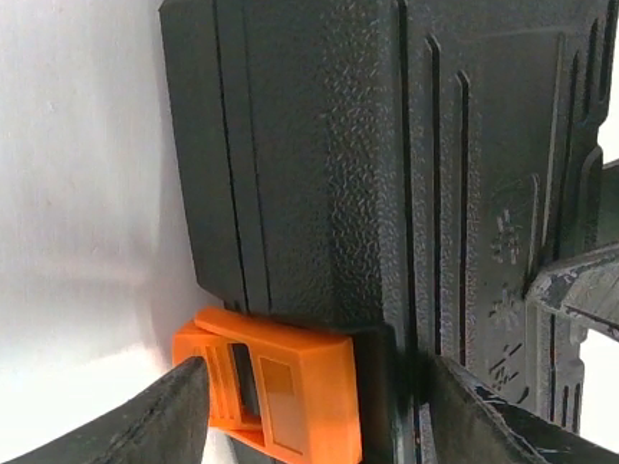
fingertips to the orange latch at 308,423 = 2.1 cm
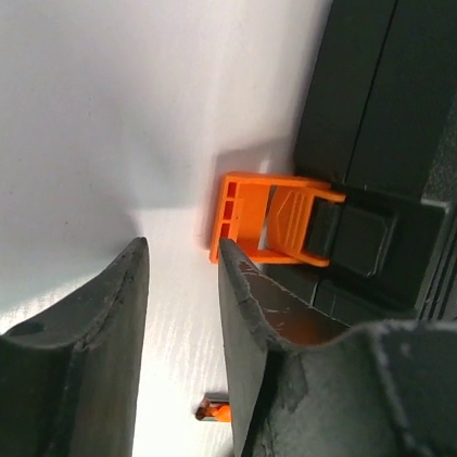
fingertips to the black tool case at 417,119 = 9.7 cm
